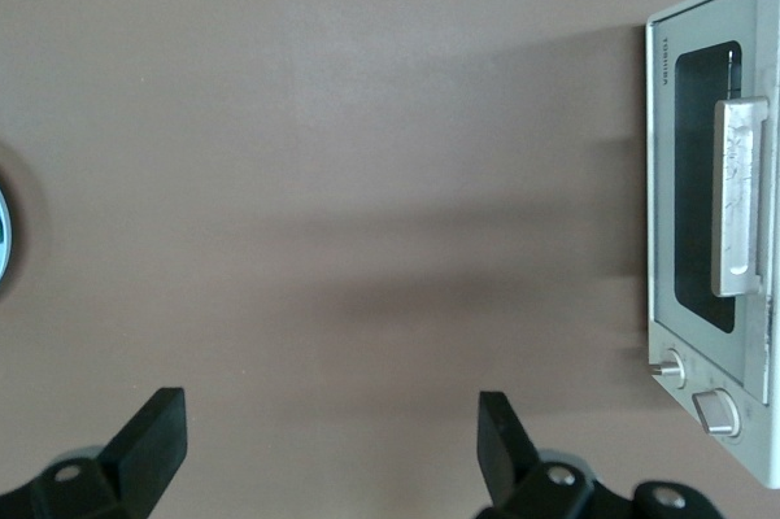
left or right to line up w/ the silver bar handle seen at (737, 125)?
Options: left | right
right
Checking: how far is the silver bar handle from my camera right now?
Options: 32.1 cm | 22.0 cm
32.1 cm
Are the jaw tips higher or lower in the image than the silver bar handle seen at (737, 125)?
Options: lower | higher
lower
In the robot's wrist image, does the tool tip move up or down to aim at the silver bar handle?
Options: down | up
up
